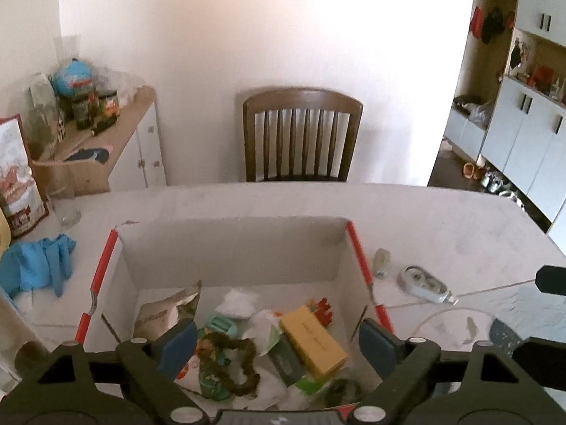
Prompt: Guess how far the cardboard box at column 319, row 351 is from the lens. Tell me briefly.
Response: The cardboard box at column 319, row 351 sits 270 millimeters from the camera.

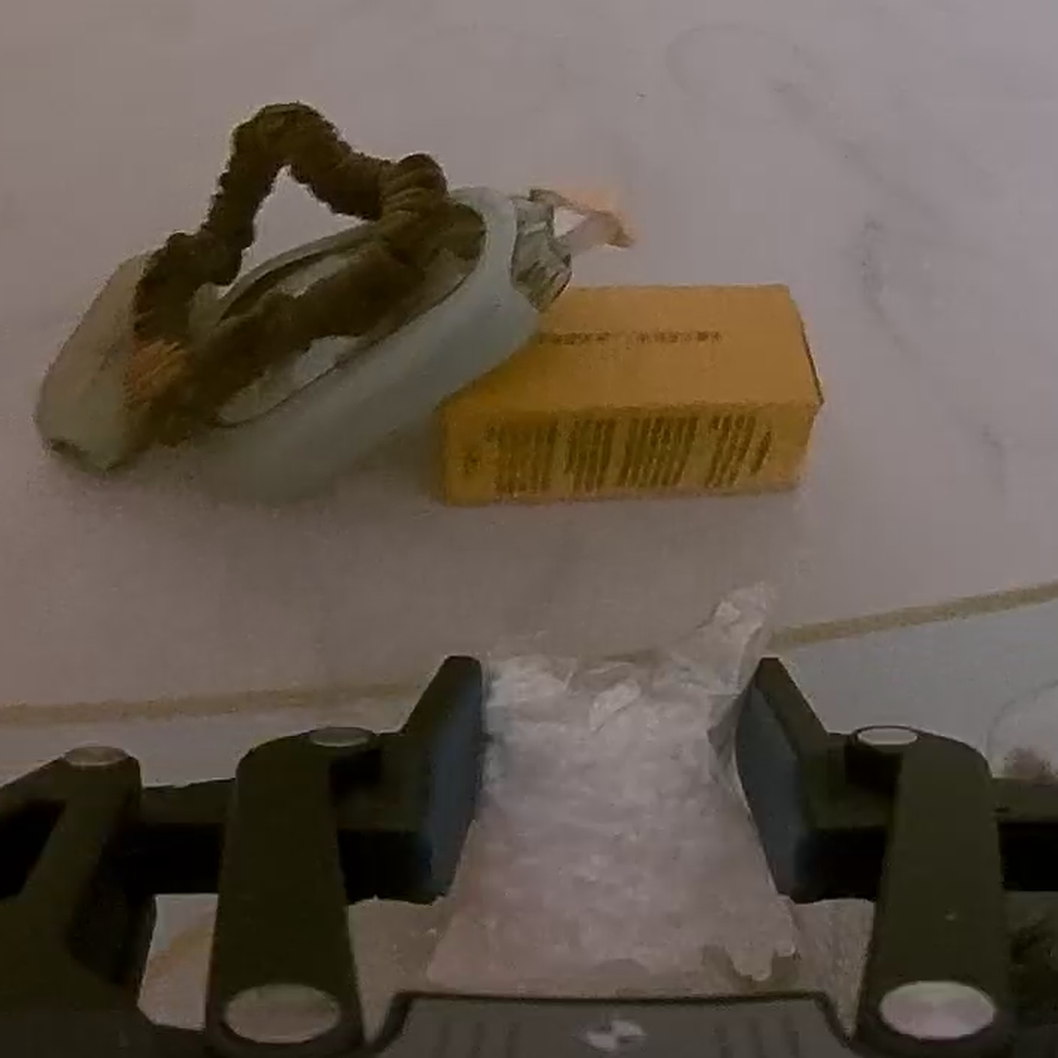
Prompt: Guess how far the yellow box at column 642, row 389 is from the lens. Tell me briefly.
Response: The yellow box at column 642, row 389 sits 201 millimeters from the camera.

